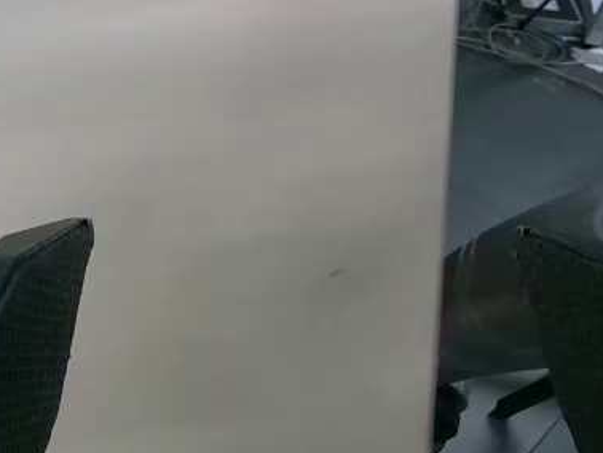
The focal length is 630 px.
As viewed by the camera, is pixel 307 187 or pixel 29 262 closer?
pixel 29 262

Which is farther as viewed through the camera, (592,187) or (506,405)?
(506,405)

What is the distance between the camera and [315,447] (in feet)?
0.422

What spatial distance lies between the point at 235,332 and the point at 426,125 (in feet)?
0.328

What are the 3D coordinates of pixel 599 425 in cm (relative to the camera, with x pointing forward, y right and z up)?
(8.2, 3.8, -2.5)

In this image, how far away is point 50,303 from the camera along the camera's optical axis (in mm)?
81

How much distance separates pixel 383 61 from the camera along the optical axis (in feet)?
0.739

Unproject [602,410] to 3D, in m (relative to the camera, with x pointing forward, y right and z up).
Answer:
(0.081, 0.038, -0.023)

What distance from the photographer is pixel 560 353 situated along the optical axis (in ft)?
0.303

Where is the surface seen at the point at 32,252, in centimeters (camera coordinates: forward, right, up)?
(7.8, -3.4, -0.3)

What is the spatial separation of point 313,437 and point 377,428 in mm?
14

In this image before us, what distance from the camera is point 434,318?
0.499 ft

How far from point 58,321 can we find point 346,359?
0.249 ft

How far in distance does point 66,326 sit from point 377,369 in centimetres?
7.6

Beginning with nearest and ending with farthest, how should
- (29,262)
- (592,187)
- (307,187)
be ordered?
1. (29,262)
2. (307,187)
3. (592,187)

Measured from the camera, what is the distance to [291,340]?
14.4 centimetres

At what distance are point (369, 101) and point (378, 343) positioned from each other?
9.3 cm

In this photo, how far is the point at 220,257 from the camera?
0.158 metres

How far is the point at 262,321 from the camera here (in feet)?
0.480

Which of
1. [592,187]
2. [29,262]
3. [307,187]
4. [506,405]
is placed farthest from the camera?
[506,405]

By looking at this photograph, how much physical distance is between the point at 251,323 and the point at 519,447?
95.2 centimetres

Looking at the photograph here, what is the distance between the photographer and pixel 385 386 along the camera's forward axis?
140mm
